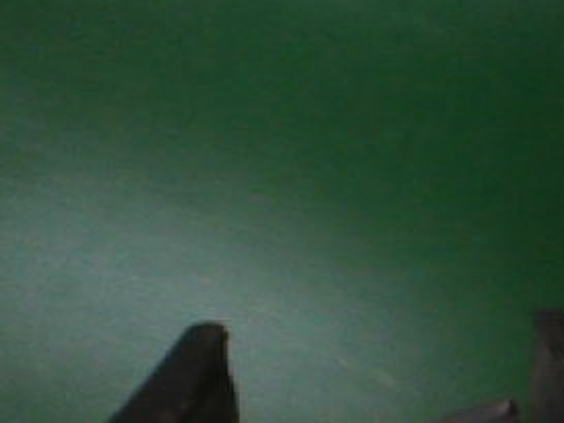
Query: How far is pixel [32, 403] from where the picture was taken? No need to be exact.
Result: approximately 24 cm
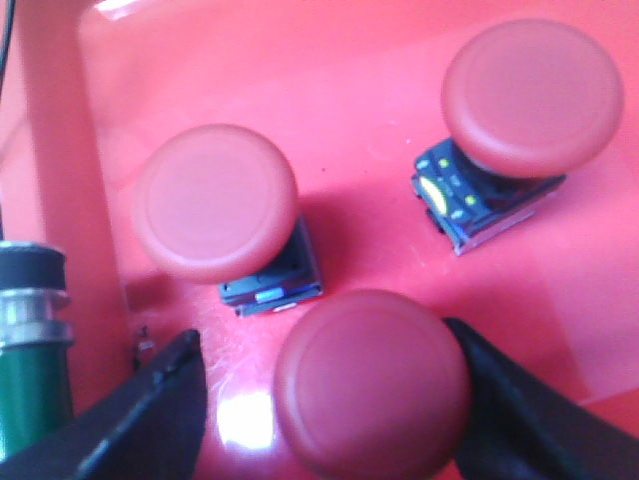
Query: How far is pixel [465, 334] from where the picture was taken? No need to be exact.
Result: approximately 10 cm
